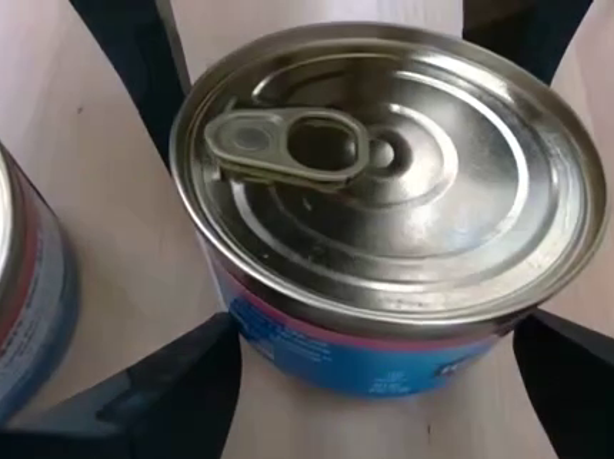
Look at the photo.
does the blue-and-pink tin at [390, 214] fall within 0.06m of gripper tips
Yes
